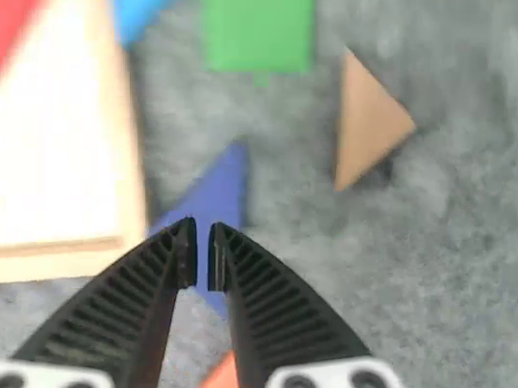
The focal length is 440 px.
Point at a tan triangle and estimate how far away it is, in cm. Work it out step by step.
Location: (366, 121)
Edges: (340, 119), (415, 125)
Span in the image = √((415 - 340)² + (125 - 119)²) = 75 px
Physical span ≈ 2.5 cm
Depth = focal length · physical span / span in the image = 440 · 2.5 / 75 = 14.7 cm
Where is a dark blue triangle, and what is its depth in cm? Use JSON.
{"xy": [213, 192], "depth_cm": 15.4}
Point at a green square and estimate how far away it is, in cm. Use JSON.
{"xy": [259, 12], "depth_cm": 14.5}
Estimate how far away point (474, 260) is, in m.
0.167
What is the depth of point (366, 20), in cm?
15.2
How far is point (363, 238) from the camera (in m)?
0.166
